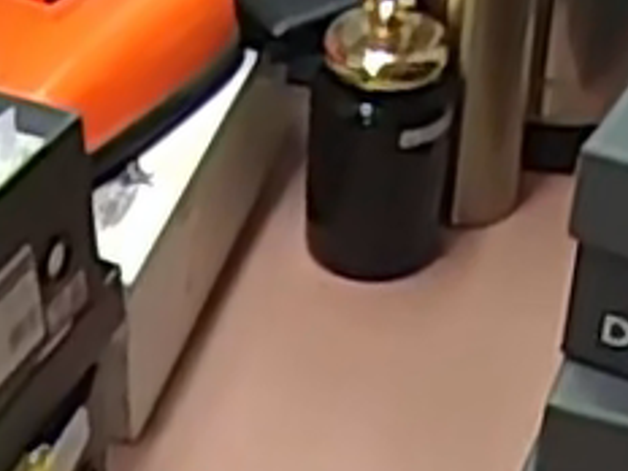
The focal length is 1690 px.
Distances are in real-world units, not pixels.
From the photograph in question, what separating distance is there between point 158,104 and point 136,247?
0.290 feet

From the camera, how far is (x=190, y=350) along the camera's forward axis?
92.4cm

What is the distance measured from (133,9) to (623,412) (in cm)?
38.4

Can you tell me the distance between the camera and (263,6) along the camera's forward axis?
0.958 metres

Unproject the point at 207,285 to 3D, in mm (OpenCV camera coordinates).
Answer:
(-60, 28, 942)

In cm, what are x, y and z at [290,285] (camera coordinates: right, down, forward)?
(-1.3, 2.9, 96.6)

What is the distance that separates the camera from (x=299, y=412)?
34.85 inches

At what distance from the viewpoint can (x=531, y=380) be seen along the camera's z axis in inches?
35.29

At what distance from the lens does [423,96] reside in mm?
925

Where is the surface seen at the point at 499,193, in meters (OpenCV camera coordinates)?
(0.111, -0.025, 1.044)

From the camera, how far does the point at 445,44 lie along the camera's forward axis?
944 millimetres

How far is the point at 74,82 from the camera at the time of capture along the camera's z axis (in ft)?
2.955

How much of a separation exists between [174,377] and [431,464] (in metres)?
0.146

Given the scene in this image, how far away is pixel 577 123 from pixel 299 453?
0.321 m

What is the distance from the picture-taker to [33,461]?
0.712 meters

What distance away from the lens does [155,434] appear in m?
0.873
